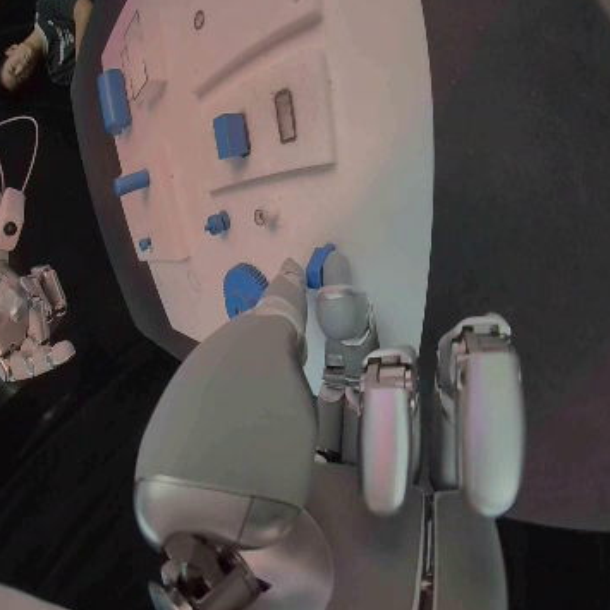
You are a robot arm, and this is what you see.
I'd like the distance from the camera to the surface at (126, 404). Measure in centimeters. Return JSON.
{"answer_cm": 69.1}
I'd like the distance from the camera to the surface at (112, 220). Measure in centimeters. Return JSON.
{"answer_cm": 38.4}
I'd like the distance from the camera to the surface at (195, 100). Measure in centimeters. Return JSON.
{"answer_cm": 15.5}
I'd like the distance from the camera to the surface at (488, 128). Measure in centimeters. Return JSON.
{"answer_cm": 8.1}
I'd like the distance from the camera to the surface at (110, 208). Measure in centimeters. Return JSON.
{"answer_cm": 36.5}
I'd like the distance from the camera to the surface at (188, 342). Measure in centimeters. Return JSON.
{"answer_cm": 35.1}
